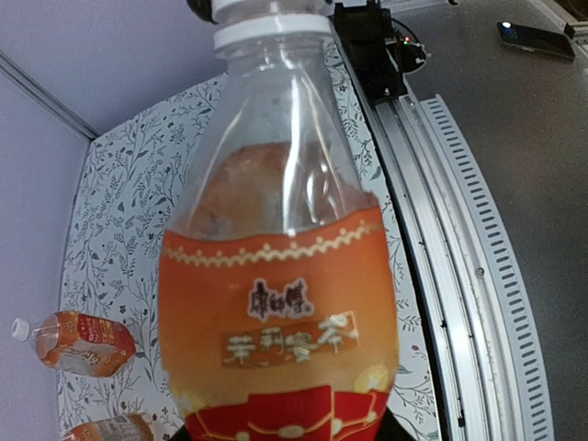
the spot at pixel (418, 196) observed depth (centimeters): 39
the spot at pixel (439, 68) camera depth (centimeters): 46
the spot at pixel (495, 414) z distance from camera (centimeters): 25
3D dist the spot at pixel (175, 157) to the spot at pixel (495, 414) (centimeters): 66
